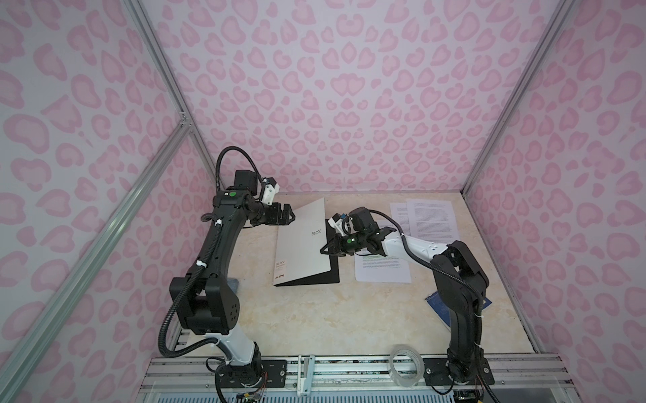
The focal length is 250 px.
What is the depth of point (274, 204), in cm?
74.9
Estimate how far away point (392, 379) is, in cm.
73.5
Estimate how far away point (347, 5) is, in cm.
72.5
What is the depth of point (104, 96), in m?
0.627
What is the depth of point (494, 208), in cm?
108.2
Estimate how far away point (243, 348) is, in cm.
61.1
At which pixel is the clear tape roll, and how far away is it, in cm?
(402, 382), 71.6 cm
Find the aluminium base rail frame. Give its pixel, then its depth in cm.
(542, 379), 74.2 cm
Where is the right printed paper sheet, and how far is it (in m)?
(427, 218), 1.131 m
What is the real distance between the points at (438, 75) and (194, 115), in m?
0.890
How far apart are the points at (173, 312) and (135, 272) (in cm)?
45.1
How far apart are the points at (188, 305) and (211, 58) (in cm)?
77.1
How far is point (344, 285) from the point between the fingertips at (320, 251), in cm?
16.5
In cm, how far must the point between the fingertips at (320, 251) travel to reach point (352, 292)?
19.7
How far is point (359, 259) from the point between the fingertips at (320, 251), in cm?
19.7
